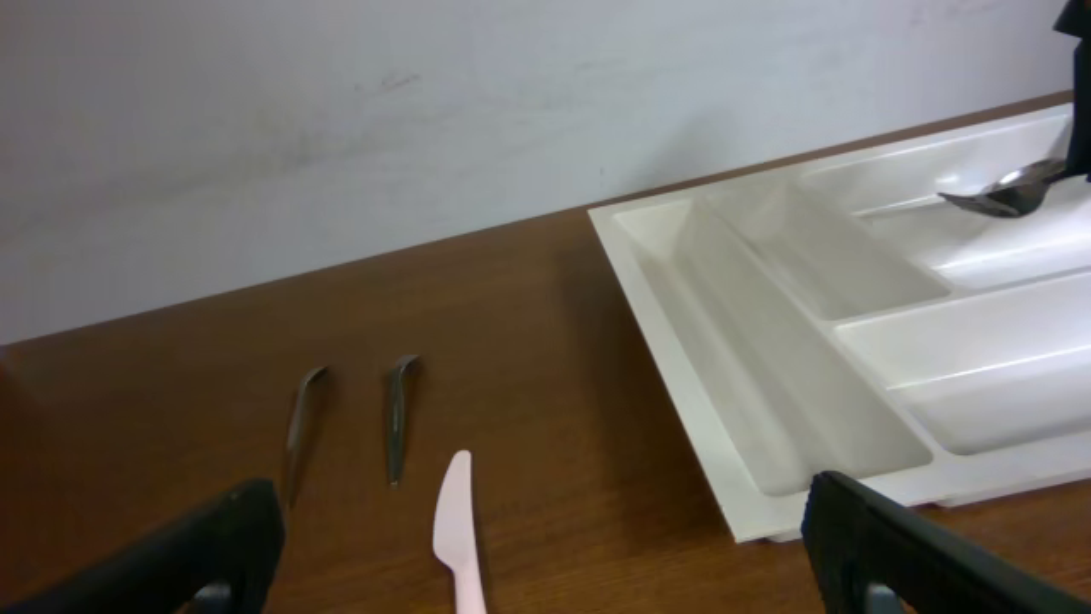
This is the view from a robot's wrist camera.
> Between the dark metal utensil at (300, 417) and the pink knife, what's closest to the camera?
the pink knife
